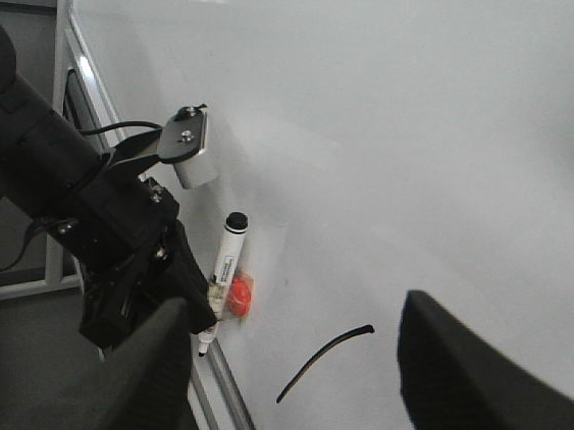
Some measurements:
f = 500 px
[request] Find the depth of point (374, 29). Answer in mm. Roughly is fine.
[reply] 233 millimetres.
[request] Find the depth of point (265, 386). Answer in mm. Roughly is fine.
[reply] 362 millimetres.
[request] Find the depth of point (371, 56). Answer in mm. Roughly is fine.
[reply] 236 millimetres.
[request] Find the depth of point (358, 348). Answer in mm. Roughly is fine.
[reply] 269 millimetres.
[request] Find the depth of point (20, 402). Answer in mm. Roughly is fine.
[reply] 1187 millimetres.
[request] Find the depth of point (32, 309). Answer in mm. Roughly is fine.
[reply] 1346 millimetres.
